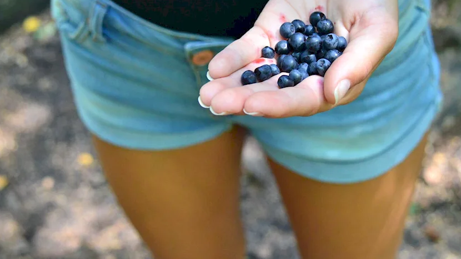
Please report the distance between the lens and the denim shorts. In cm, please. From where the picture was taken, the denim shorts is about 90.8 centimetres away.
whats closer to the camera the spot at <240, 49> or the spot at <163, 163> When the spot at <240, 49> and the spot at <163, 163> are compared by distance to the camera, the closer is the spot at <240, 49>.
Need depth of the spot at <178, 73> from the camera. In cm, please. The depth of the spot at <178, 73> is 90.7 centimetres.
